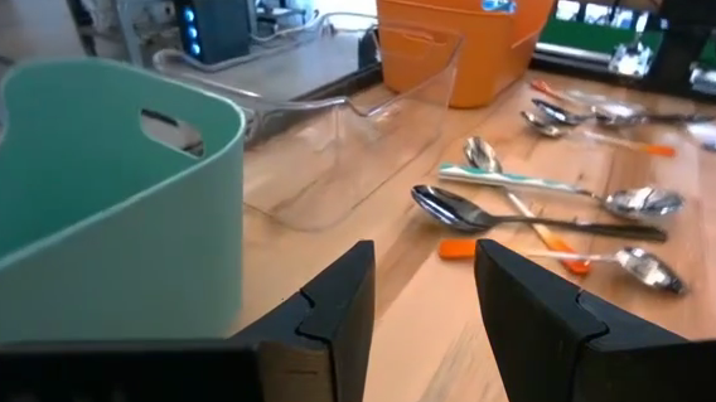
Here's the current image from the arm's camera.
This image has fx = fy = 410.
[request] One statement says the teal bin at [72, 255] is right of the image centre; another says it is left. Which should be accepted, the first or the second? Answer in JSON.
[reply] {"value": "the second"}
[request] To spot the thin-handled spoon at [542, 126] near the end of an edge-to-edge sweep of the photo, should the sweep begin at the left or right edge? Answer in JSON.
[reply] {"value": "left"}
